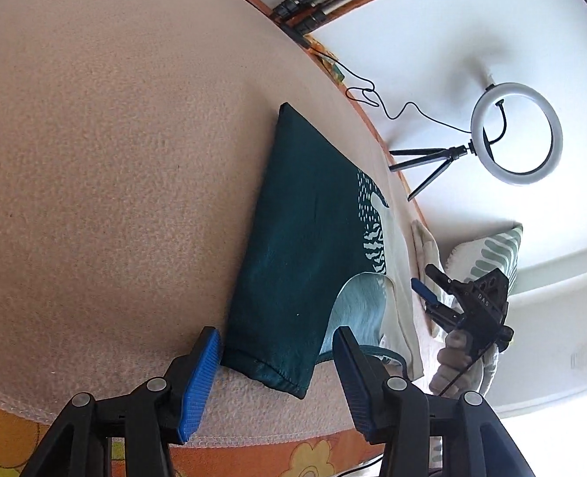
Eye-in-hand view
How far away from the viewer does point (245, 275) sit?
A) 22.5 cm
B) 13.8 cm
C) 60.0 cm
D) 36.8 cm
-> B
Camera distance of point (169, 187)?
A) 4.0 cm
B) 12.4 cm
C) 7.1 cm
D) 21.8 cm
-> B
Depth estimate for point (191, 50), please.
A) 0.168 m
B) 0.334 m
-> A
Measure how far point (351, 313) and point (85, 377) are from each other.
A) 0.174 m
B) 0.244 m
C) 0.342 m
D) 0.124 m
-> A
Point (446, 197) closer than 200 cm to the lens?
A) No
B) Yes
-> B
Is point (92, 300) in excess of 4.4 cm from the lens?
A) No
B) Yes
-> B
